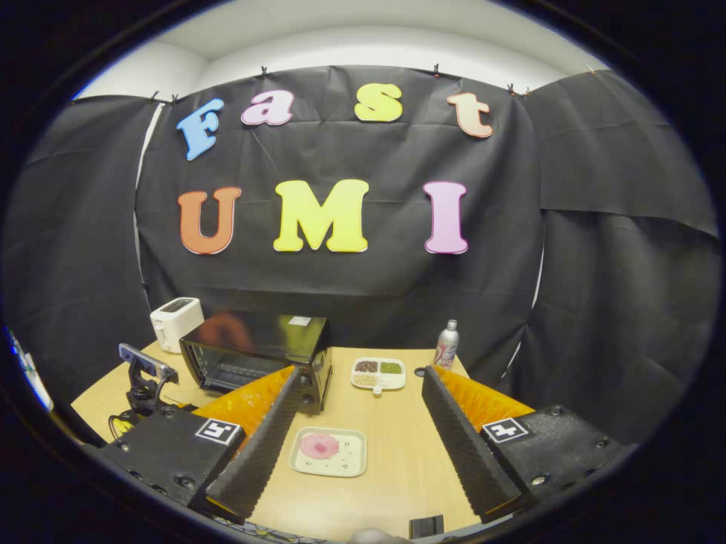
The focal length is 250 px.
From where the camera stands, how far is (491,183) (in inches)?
31.15

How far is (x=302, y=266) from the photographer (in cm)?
86.8

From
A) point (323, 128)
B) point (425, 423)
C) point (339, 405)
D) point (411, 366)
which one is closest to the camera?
point (425, 423)

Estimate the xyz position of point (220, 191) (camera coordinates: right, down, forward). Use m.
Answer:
(-0.579, -0.378, 0.814)

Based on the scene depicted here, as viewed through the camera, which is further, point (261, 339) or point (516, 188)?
point (516, 188)

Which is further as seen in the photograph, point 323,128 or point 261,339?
point 323,128

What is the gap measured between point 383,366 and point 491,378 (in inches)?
24.88

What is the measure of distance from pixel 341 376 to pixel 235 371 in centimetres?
30.6

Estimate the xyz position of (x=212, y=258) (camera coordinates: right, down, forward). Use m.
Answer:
(-0.618, -0.069, 0.854)

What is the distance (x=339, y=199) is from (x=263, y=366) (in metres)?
0.677

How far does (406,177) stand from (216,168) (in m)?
0.786

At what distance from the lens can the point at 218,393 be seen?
457mm

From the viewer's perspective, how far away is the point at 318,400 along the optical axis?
455 millimetres

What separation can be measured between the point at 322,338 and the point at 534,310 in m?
0.854

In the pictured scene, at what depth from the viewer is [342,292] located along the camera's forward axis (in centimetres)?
88.0

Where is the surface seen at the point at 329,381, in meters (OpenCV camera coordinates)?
(-0.092, 0.341, 0.601)

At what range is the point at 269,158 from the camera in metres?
0.814

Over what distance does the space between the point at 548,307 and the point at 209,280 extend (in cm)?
138.2

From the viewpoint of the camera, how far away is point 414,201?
82.6 cm

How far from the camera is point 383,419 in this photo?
466 millimetres

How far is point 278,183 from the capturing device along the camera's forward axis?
832mm

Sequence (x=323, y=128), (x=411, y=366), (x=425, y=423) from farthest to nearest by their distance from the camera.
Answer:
(x=323, y=128) > (x=411, y=366) > (x=425, y=423)

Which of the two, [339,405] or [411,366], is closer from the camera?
[339,405]
